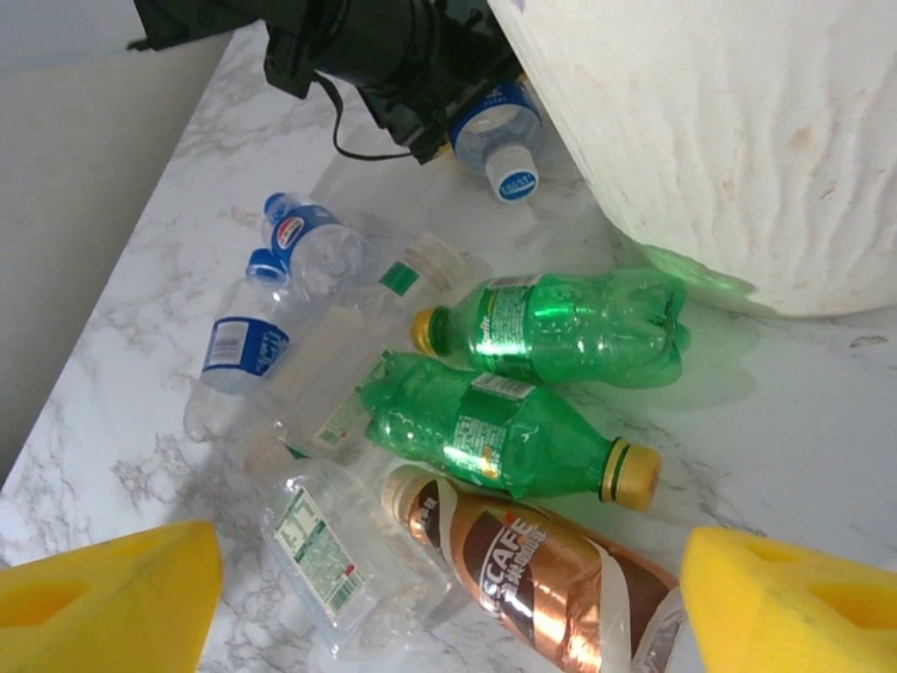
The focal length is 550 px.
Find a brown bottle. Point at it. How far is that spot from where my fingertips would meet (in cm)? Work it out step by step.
Where the fingertips would meet: at (451, 554), depth ≈ 9.3 cm
Brown bottle: at (593, 606), depth ≈ 21.7 cm
Ahead = object depth - fingertip depth = 21.7 - 9.3 = 12.4 cm
Right of the fingertips ≈ 5.7 cm
Down from the fingertips ≈ 6.9 cm
Distance = √(ahead² + right² + down²) = √(12.4² + 5.7² + 6.9²) = 15.3 cm
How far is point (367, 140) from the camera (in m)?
0.49
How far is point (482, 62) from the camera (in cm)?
32.4
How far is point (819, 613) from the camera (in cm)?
6.3
